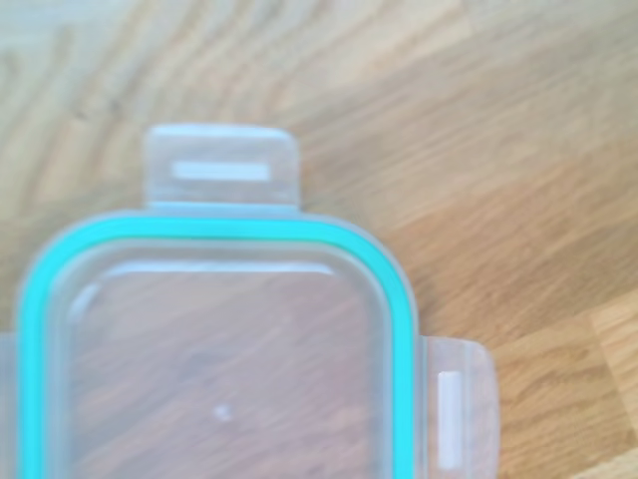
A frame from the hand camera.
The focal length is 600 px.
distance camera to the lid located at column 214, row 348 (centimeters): 20.2
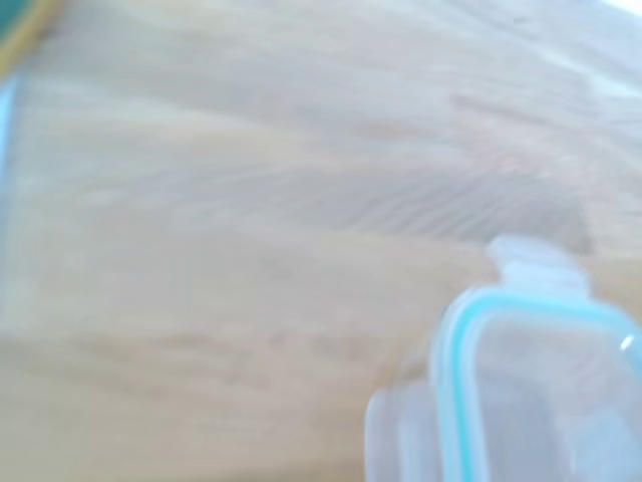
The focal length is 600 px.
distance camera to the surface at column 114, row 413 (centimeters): 20.8
